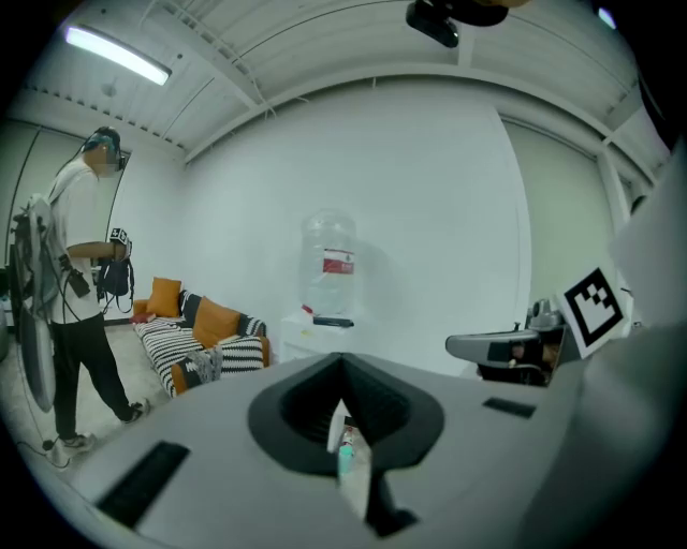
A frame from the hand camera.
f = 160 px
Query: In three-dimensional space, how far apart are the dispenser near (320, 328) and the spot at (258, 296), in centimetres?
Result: They're about 75.9 cm apart.
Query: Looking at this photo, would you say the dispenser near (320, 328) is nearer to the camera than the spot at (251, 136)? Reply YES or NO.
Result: YES.
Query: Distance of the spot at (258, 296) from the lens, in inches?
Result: Depth: 45.0 in.
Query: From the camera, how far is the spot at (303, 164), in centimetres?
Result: About 105.4 cm.
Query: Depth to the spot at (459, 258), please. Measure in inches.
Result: I'd estimate 28.8 in.
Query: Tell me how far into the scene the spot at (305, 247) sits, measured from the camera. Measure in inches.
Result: Around 27.8 in.
